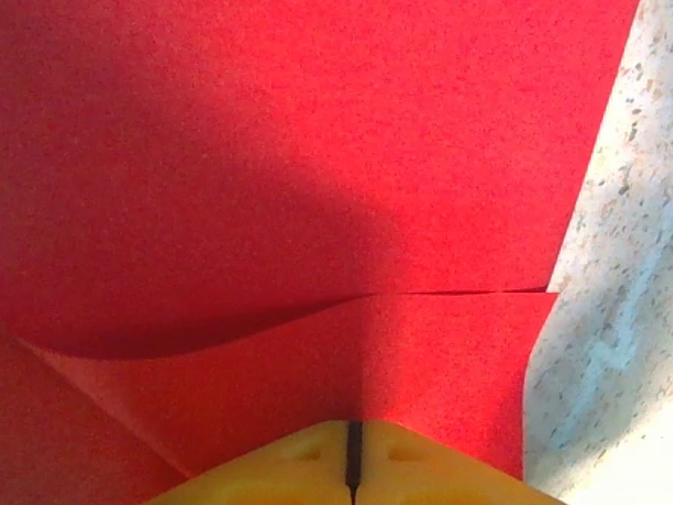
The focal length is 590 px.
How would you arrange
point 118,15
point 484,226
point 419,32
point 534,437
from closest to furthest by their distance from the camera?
point 118,15, point 419,32, point 484,226, point 534,437

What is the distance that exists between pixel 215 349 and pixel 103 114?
32 mm

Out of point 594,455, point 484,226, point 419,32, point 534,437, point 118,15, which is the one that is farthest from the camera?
point 594,455

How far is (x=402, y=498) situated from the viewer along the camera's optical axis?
0.228 ft

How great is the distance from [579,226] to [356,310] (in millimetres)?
53

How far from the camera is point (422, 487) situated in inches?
2.80

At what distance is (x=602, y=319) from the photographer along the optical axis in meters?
0.134

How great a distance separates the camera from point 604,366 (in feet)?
0.474

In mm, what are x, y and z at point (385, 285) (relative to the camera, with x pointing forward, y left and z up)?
(88, -7, -5)

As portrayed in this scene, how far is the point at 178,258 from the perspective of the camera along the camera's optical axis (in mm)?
67

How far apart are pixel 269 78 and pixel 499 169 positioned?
0.043 metres

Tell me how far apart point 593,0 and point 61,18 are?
0.252 feet

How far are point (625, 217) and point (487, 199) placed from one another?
4.7 cm

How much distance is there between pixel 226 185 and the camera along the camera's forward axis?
0.218ft

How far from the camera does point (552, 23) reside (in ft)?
0.282

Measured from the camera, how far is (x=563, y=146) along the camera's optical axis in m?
0.099

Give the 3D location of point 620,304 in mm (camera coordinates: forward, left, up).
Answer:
(136, -66, -12)

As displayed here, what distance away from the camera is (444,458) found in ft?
0.253

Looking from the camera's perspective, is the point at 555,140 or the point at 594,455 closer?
the point at 555,140

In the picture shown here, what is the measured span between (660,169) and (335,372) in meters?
0.085

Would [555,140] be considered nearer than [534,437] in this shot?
Yes

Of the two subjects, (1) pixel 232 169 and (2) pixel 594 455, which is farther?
(2) pixel 594 455

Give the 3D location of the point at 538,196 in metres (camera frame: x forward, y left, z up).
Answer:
(0.101, -0.035, 0.010)
